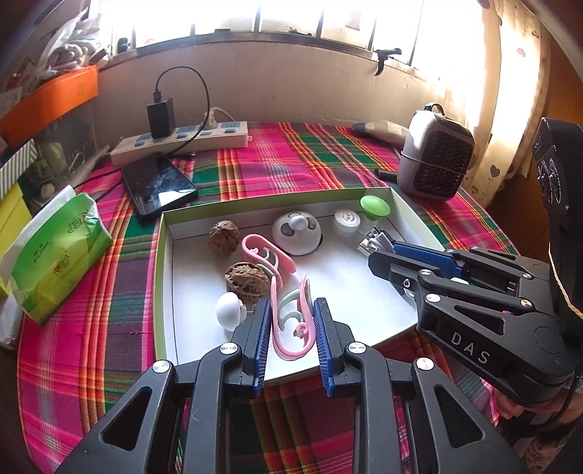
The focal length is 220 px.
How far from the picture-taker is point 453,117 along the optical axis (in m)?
0.383

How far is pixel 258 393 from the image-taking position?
0.067 m

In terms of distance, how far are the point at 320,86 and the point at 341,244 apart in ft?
1.415

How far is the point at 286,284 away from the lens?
6.93 inches

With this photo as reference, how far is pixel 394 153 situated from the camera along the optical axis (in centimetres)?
41.4

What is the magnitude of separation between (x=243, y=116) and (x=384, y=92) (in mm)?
373

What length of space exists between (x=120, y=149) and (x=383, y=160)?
1.578 feet

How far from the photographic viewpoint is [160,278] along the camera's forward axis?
0.442ft

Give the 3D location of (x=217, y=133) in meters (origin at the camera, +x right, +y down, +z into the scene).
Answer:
(-0.119, -0.185, 0.316)

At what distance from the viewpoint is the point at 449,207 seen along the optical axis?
11.83 inches

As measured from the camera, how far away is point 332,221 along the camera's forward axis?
0.230 m

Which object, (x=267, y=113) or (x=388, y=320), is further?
(x=267, y=113)

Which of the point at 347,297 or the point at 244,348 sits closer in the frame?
the point at 244,348

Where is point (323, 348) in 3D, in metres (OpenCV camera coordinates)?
(0.013, 0.039, 0.081)

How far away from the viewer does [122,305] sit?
143 millimetres

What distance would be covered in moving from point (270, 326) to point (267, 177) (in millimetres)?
217

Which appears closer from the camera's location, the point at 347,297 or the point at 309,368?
the point at 309,368

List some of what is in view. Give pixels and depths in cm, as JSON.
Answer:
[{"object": "white knob", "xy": [230, 311], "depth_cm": 13.3}, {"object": "pink clip", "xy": [291, 320], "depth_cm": 12.4}, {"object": "white box", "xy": [162, 276], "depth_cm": 14.1}, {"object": "walnut", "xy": [245, 280], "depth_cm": 14.6}]
